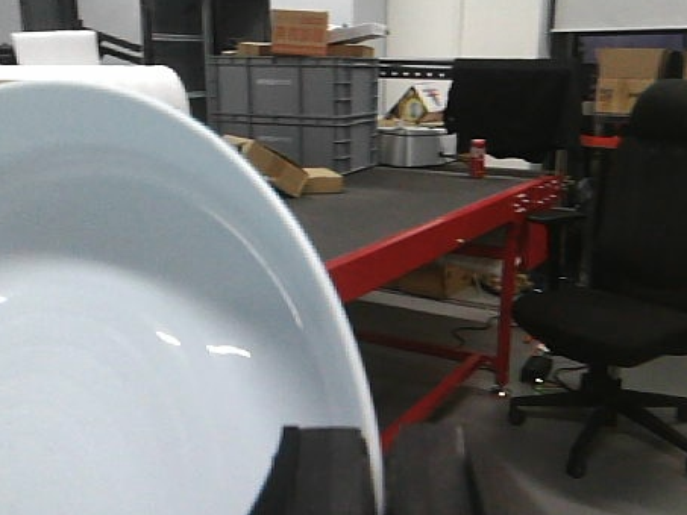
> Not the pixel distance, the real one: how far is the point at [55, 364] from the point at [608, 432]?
8.0 feet
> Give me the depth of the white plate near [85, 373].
0.6 feet
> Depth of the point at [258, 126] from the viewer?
9.3 feet
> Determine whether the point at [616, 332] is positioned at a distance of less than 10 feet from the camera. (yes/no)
yes
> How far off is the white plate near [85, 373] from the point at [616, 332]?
6.6 feet
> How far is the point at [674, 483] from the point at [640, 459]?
0.5 feet
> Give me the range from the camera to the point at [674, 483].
6.8 feet
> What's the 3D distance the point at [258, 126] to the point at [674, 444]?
5.8 feet
